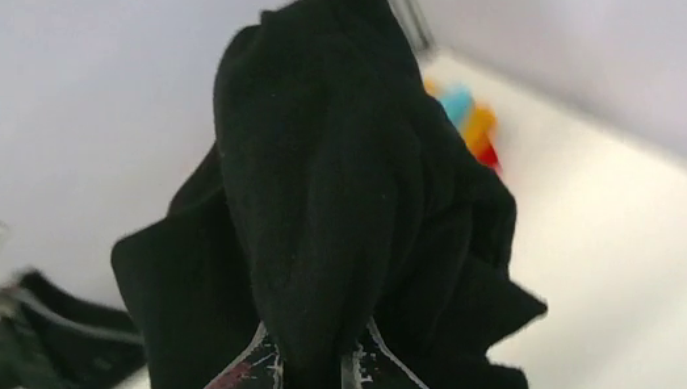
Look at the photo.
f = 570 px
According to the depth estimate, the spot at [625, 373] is 19.0 in from the camera.
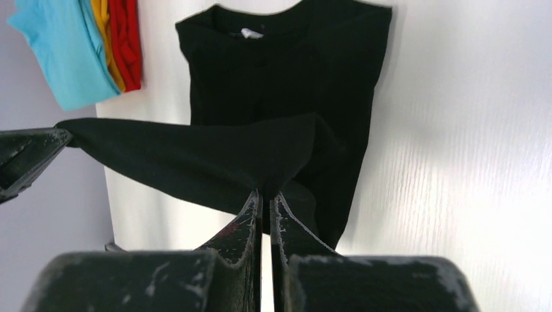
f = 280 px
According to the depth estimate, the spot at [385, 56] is 9.7 in from the camera.
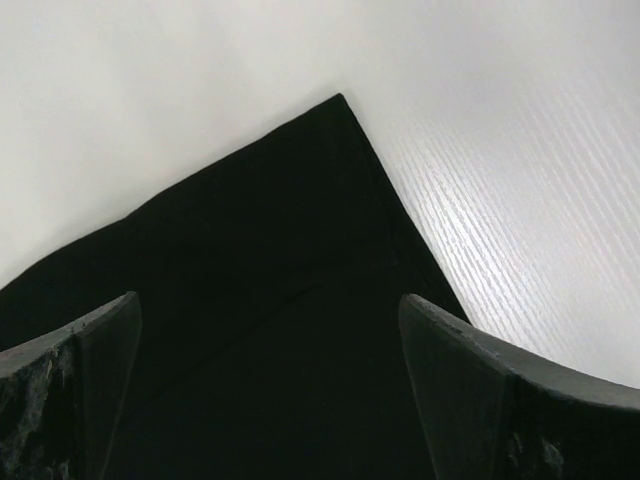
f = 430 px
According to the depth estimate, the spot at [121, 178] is 10.8 in from the camera.
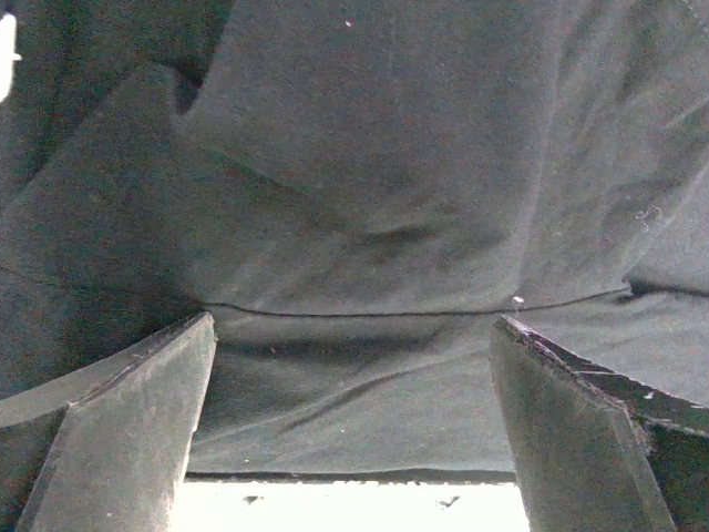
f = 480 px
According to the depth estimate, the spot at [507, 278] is 6.9 in from the camera.
